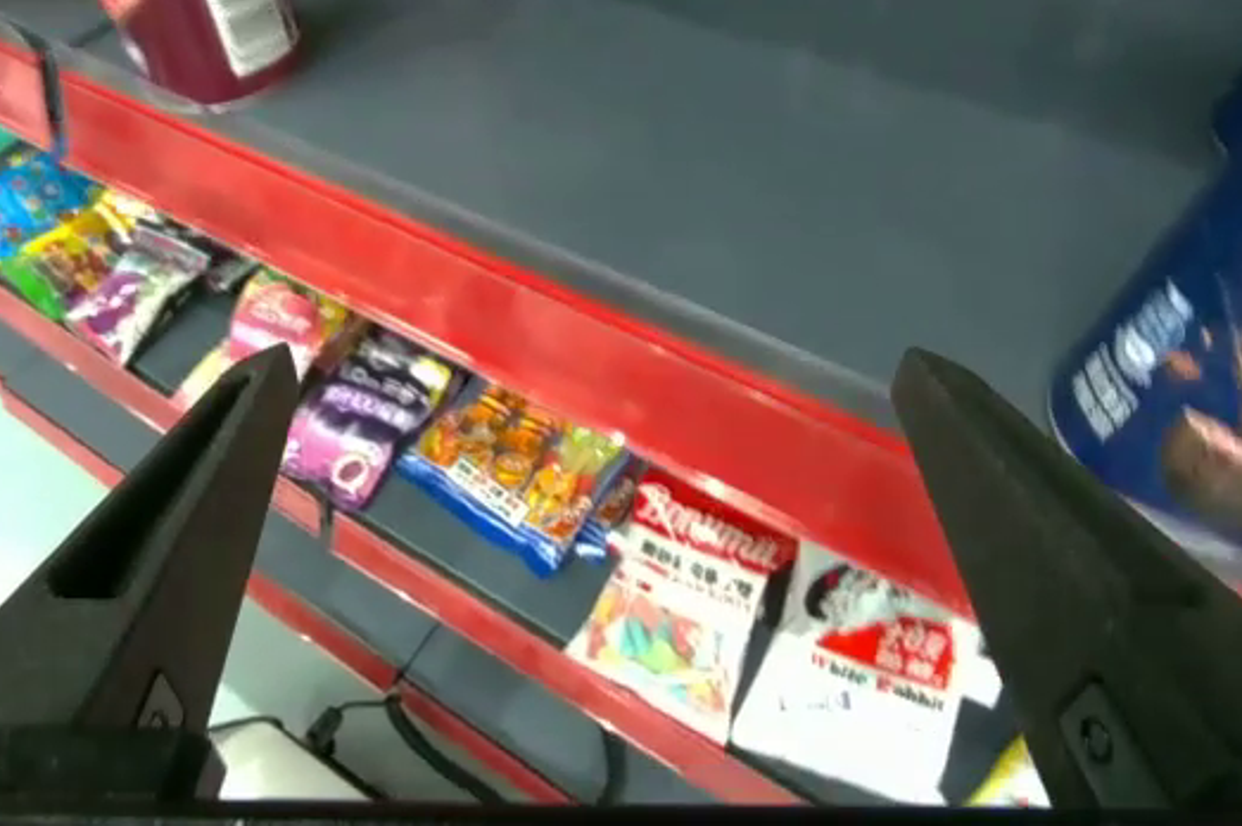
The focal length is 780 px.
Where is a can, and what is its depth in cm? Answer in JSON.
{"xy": [205, 20], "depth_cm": 25.9}
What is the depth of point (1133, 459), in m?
0.175
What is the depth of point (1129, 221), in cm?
23.4
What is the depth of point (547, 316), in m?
0.238
